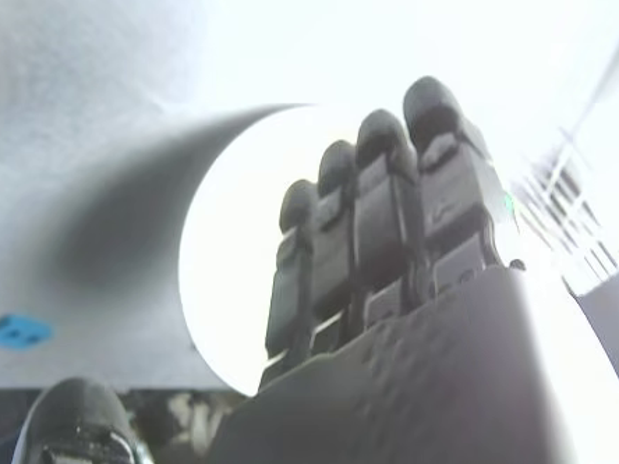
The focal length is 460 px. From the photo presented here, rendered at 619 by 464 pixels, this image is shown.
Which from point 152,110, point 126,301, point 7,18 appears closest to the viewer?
point 7,18

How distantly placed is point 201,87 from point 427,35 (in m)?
0.14

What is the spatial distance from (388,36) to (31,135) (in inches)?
7.23

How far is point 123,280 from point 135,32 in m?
0.19

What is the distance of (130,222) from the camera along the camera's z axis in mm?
281

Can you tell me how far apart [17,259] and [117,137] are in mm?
102

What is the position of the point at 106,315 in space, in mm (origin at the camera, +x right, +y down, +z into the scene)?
(-162, 67, 362)

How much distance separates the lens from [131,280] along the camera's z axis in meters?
0.34

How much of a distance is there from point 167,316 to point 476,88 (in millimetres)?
321

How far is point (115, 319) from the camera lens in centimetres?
37.7

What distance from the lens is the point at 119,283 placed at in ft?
1.09

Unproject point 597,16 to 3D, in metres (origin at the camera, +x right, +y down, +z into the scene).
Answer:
(0.210, -0.157, 0.348)

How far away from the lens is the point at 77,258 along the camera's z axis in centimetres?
28.5

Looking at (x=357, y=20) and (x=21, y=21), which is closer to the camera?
(x=21, y=21)

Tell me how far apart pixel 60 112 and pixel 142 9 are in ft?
0.18

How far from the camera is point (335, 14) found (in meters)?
0.23

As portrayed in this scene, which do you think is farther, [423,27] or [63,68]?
[423,27]

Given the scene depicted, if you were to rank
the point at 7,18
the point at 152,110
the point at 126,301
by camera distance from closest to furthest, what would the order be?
the point at 7,18 < the point at 152,110 < the point at 126,301

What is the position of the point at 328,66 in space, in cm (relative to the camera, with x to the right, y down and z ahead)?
(1.0, -8.8, 25.6)

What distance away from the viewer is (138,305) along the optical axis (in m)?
0.38

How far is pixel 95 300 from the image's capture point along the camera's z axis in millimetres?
337

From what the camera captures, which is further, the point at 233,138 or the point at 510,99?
the point at 510,99

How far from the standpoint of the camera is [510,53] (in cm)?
33.3
